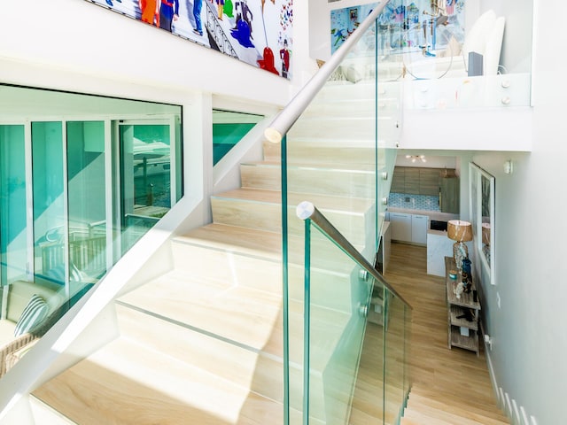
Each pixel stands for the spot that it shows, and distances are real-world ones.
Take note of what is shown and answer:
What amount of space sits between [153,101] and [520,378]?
3.49 meters

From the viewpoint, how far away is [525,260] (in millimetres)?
2775

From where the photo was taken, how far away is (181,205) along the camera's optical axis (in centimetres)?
241

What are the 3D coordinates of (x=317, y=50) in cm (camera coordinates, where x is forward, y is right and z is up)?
(647, 62, 292)

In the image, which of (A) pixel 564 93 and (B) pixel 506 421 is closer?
(A) pixel 564 93

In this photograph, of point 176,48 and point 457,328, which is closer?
point 176,48

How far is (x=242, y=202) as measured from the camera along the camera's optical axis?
2326 millimetres

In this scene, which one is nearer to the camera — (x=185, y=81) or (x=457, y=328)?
(x=185, y=81)

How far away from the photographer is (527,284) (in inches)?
108

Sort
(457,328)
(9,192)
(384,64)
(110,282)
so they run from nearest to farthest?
1. (9,192)
2. (110,282)
3. (384,64)
4. (457,328)

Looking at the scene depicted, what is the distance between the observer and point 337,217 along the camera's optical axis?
1.24 m

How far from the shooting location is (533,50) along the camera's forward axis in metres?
2.44

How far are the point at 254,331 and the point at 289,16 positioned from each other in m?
2.89

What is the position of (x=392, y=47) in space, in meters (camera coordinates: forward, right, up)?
(2.58, 0.78, 1.19)

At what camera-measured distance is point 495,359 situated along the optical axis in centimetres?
425

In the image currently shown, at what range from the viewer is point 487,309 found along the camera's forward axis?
4930mm

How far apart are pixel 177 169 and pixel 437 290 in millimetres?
6136

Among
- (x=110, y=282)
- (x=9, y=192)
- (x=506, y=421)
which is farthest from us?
(x=506, y=421)

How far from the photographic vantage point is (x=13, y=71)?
145 cm

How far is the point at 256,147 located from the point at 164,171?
91 centimetres

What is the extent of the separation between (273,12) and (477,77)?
1.68 meters

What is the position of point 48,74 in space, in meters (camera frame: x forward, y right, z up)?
(1.57, -1.03, 0.61)

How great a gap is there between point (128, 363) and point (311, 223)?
4.02 feet
